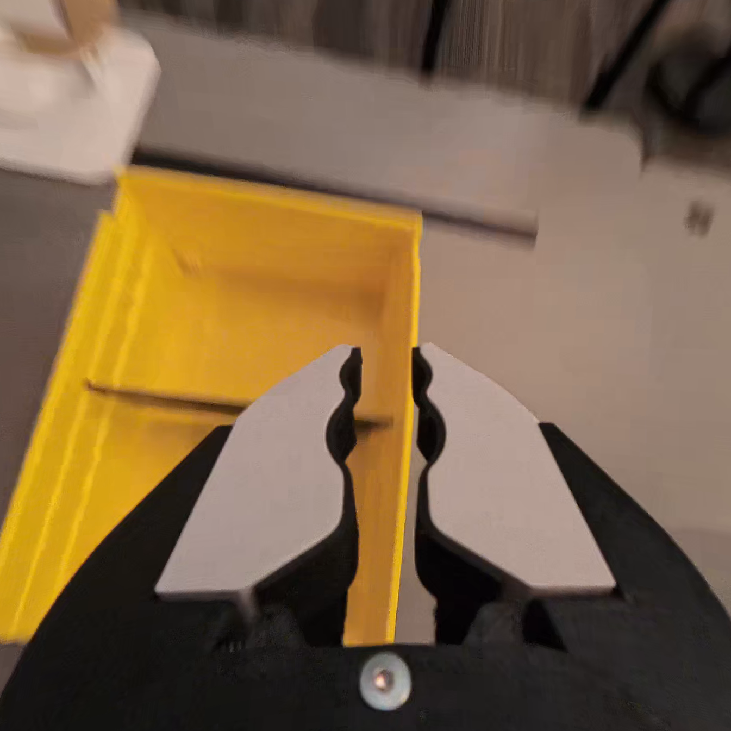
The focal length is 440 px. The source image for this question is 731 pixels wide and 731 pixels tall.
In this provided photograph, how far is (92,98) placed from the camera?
44.1 cm

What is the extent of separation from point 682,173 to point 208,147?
54.5cm

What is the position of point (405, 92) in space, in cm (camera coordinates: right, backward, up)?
(4.5, -48.5, 29.8)

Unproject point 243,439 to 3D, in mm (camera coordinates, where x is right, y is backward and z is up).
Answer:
(-25, -93, -16)

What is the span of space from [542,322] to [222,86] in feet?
1.319

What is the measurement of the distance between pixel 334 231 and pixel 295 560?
307 mm

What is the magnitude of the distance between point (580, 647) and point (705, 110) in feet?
6.348

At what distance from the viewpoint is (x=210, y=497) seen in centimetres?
7.9

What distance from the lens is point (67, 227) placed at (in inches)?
15.99

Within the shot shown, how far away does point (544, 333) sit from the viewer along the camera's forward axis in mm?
416

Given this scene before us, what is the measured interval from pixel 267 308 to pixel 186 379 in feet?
0.296

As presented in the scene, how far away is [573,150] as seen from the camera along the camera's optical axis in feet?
1.588

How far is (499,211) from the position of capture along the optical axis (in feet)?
1.485

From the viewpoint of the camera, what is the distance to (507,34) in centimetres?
151.3

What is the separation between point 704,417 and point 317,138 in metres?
0.488

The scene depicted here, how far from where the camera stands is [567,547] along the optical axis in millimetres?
67

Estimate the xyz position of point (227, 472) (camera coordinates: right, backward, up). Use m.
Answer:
(-0.026, -0.085, -0.021)

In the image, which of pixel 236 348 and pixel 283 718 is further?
pixel 236 348

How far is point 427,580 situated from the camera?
7.4 cm
